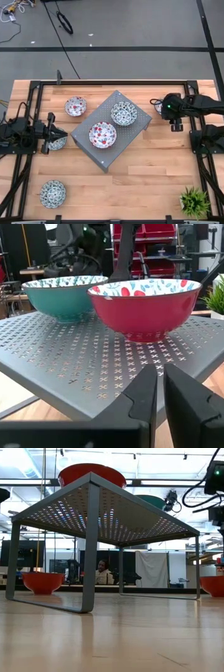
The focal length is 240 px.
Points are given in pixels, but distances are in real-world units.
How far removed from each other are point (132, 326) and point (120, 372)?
4.8 cm

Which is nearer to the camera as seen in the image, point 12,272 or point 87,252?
point 87,252

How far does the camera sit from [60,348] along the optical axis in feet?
0.817

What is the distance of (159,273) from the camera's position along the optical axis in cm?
353.6

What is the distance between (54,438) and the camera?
0.115ft

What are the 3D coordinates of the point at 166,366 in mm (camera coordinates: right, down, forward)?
(24, 13, 101)

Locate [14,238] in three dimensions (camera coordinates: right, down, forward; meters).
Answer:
(-1.824, -1.856, 4.667)

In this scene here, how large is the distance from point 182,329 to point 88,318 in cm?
14.3

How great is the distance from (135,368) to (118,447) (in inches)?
6.17

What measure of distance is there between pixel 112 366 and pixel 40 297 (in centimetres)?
15.4

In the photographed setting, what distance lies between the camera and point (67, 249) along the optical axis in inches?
19.84

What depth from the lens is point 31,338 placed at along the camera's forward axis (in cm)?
28.7

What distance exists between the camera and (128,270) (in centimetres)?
73.8

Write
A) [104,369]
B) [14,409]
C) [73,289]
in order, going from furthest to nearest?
[14,409] > [73,289] > [104,369]

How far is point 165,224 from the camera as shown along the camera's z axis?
13.618 feet

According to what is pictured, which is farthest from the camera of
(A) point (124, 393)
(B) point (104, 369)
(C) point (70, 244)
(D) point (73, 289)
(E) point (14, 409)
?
(C) point (70, 244)

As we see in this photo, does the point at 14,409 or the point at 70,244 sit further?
the point at 70,244

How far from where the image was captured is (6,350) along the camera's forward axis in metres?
0.259

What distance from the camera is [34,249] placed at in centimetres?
472.4

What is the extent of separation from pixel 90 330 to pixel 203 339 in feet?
0.447

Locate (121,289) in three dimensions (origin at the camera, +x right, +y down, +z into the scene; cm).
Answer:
(1.2, -5.6, 28.4)

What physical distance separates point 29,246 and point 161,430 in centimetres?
502.2

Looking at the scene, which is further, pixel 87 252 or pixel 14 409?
pixel 87 252
